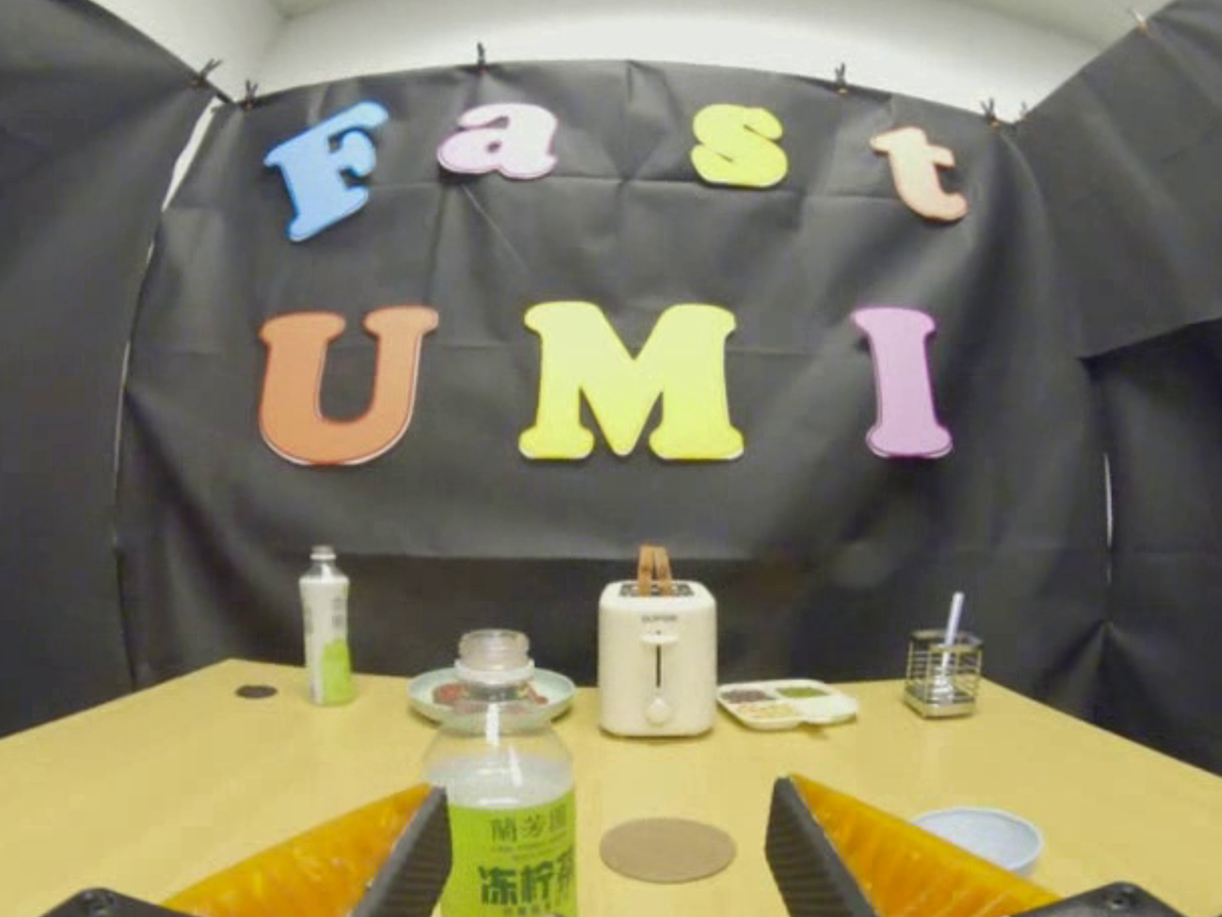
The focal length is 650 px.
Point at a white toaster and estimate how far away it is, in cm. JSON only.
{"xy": [656, 658], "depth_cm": 66.9}
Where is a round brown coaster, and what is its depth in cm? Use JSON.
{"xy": [668, 849], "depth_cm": 40.7}
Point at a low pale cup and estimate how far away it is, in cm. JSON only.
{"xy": [979, 837], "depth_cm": 24.0}
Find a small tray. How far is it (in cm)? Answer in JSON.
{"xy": [788, 704], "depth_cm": 74.8}
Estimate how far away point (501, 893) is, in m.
0.202
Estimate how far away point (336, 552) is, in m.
0.963
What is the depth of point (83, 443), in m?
0.818
